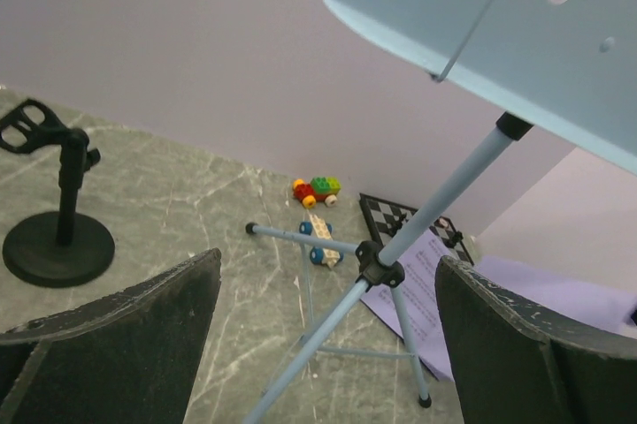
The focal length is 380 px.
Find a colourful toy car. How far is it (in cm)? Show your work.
Position in the image: (321, 190)
Edges: (293, 194), (339, 190)
Size in the image = √((339 - 293)² + (194 - 190)²) = 46 px
True size ≈ 10.4 cm
Distance from the camera = focal length · true size / size in the image = 380 · 10.4 / 46 = 85.9 cm
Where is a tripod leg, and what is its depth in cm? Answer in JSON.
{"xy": [319, 336], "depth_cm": 39.1}
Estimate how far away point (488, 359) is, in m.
0.093
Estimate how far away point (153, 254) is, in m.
0.551
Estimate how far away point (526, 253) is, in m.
1.005
